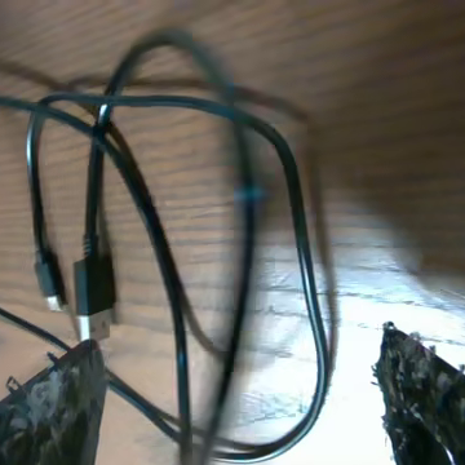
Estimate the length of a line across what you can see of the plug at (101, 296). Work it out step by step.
Physical size ≈ 1.5 cm
Endpoints: (77, 298), (115, 296)
Size in the image = sqrt((115 - 77)^2 + (298 - 296)^2) = 38 px
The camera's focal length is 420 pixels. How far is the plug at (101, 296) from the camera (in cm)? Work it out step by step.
Depth = focal length * physical size / size in the image = 420 * 1.5 / 38 = 16.6 cm
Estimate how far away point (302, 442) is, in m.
0.14
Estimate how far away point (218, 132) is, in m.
0.13
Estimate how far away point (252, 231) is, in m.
0.14
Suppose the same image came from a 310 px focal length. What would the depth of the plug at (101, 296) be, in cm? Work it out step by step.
Depth = focal length * physical size / size in the image = 310 * 1.5 / 38 = 12.2 cm
